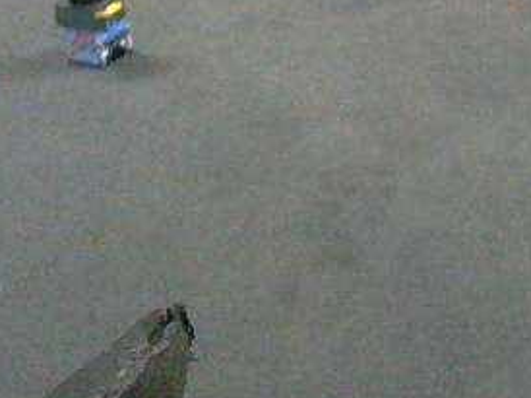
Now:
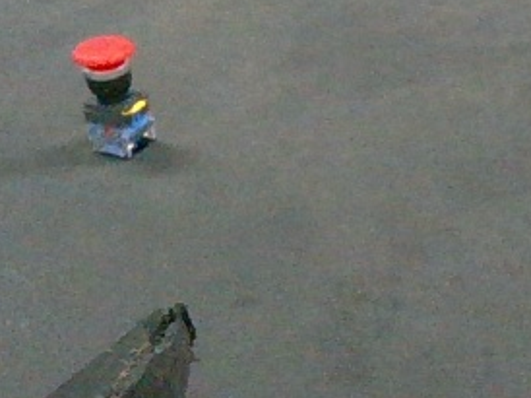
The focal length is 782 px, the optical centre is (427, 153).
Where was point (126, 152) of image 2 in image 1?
[101, 60]
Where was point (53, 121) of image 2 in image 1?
[24, 34]
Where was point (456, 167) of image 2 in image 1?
[453, 74]
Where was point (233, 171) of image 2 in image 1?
[215, 77]
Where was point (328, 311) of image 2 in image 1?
[314, 201]
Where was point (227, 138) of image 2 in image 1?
[210, 49]
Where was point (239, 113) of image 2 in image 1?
[223, 28]
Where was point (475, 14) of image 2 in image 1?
out of view
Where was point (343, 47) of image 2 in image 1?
out of view
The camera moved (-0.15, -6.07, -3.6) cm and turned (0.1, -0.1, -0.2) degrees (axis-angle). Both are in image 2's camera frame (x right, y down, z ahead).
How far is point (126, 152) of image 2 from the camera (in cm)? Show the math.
In image 1: (101, 60)
Lens distortion: small
Corrected for the turn = (101, 60) rotated by (-0.1, 0.1, 0.2) degrees = (103, 60)
Parallax in y = 60 - 152 = -92 px
Pixels from centre = 60 - 153 = -93 px
Depth = (focal length * move down - pixels from centre * move ahead) / parallax = (782 * (-6.07) - (-93) * (-3.6)) / (-92) = (-4746.74 - 334.8) / (-92) = -5081.54 / (-92) = 55.2 cm
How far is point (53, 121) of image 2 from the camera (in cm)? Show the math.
In image 1: (24, 34)
Lens distortion: small
Corrected for the turn = (24, 34) rotated by (-0.1, 0.1, 0.2) degrees = (26, 34)
Parallax in y = 34 - 121 = -87 px
Pixels from centre = 34 - 153 = -119 px
Depth = (focal length * move down - pixels from centre * move ahead) / parallax = (782 * (-6.07) - (-119) * (-3.6)) / (-87) = (-4746.74 - 428.4) / (-87) = -5175.14 / (-87) = 59.5 cm
